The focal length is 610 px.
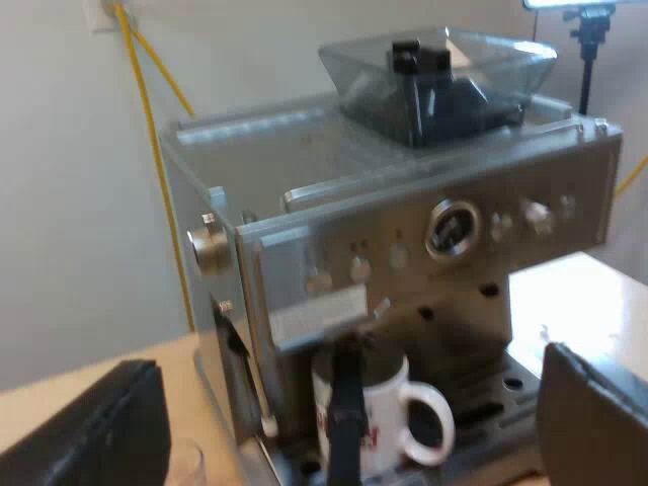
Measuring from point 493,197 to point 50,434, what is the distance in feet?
1.256

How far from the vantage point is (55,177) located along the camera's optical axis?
44.32 inches

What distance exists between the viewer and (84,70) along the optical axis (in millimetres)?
1072

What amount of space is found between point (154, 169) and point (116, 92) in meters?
0.155

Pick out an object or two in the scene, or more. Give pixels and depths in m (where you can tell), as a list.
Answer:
- bean hopper [435, 76]: 0.440 m
- white mug [390, 405]: 0.491 m
- espresso machine [405, 233]: 0.410 m
- clear measuring glass [187, 461]

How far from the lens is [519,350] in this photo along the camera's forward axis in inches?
25.91

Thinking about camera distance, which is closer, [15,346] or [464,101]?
[464,101]

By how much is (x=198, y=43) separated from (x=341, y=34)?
28.2 centimetres

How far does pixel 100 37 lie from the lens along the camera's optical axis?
1.061 meters

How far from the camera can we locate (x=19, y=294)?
3.896 feet

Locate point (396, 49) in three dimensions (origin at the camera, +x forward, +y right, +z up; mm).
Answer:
(525, 55, 178)

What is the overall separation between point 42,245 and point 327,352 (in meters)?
0.851

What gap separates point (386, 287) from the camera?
16.60 inches

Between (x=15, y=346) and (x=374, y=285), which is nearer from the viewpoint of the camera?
(x=374, y=285)

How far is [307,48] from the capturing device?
3.913 ft

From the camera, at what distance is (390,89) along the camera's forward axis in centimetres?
46.2

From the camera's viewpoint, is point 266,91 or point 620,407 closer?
point 620,407

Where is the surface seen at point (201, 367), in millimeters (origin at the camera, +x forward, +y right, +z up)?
(669, -142, -118)
